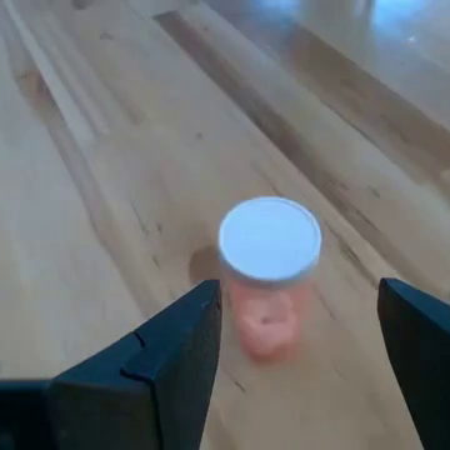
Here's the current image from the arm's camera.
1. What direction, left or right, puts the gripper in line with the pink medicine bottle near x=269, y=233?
The answer is left.
